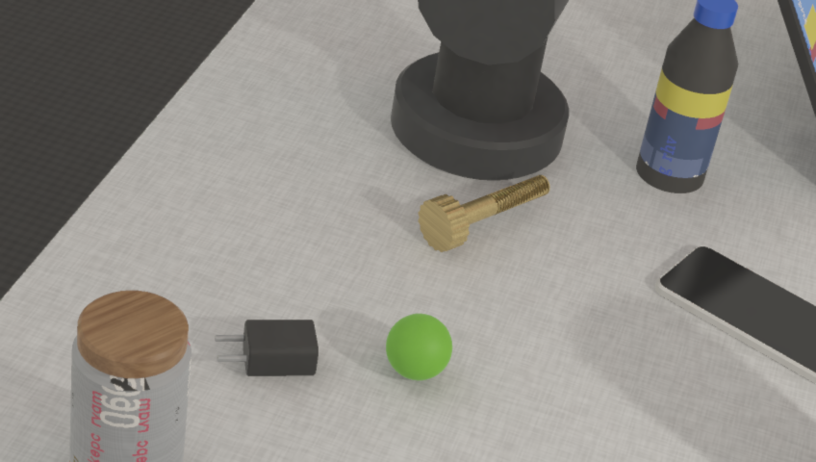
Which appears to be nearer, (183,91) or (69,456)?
(69,456)

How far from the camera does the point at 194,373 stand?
1.08 m

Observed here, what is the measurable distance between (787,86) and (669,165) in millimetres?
218

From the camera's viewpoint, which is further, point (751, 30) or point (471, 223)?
point (751, 30)

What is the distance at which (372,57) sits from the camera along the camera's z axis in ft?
4.62

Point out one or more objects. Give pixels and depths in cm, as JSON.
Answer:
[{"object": "bottle", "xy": [690, 100], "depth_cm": 126.2}, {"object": "charger", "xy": [275, 347], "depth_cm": 107.6}]

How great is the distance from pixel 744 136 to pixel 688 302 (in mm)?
243

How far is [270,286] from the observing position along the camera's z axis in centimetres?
116.1

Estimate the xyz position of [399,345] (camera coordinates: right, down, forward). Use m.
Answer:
(-0.005, 0.072, 1.083)

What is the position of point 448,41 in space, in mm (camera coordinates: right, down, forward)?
(29, -136, 1239)

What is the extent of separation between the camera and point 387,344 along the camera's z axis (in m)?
1.09

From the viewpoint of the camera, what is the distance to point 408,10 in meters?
1.48

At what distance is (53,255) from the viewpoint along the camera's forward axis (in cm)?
115.6

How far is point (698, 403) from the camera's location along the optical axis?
1.12 m

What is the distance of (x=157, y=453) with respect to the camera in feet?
3.17

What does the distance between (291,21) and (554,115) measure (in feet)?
0.85

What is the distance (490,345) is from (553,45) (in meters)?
0.40
